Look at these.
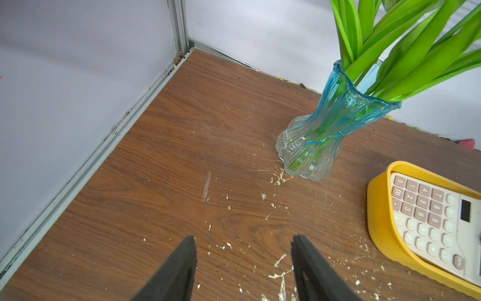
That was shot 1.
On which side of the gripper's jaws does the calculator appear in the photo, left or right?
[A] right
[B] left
A
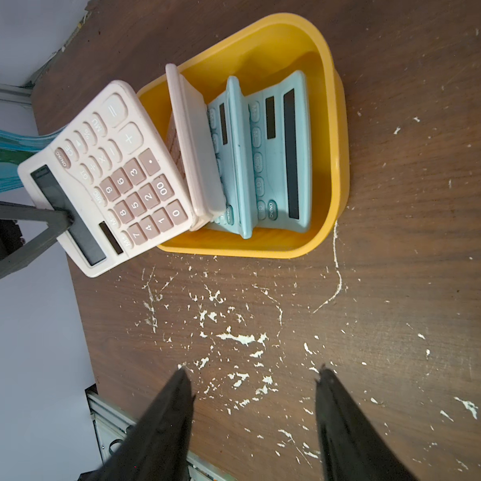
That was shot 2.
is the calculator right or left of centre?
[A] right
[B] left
B
